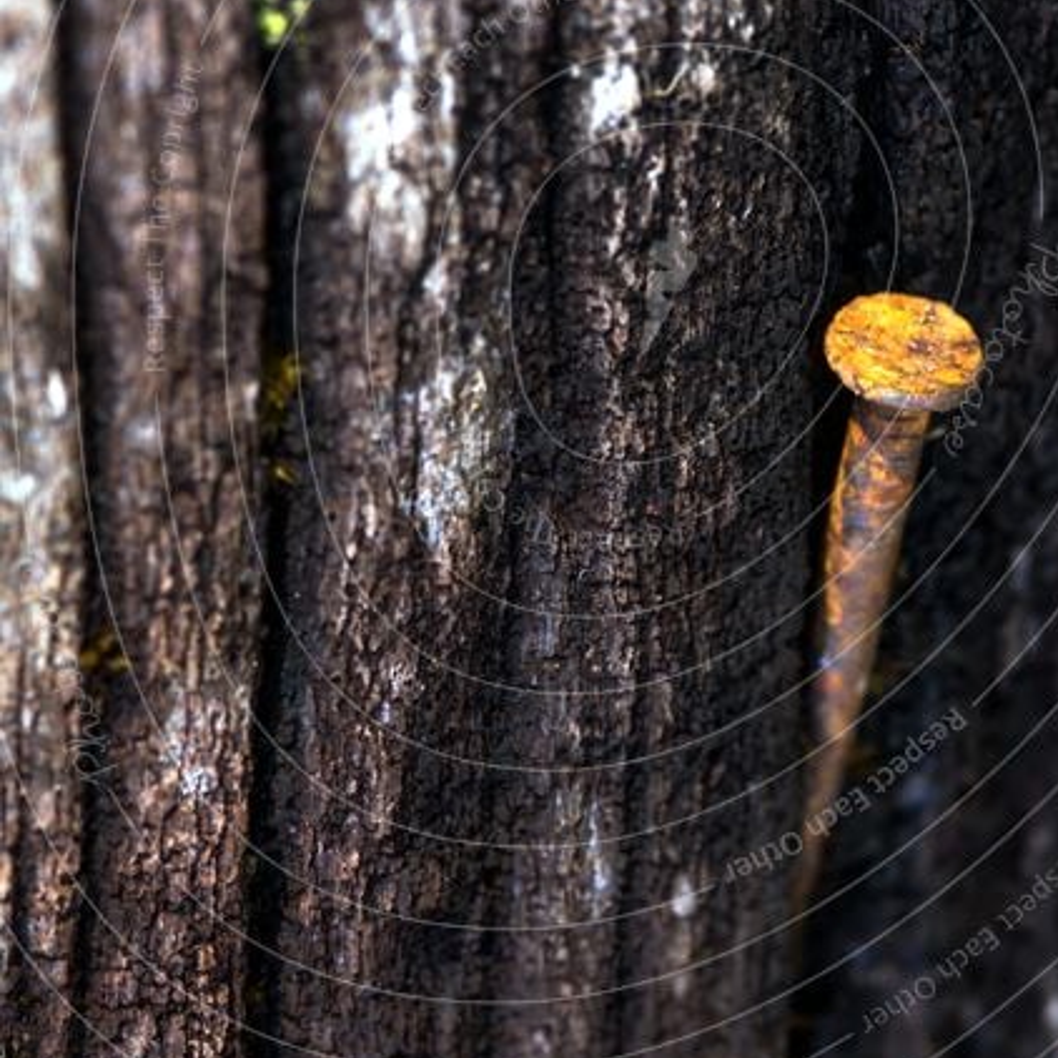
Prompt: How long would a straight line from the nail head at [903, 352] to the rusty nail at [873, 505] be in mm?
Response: 8 millimetres

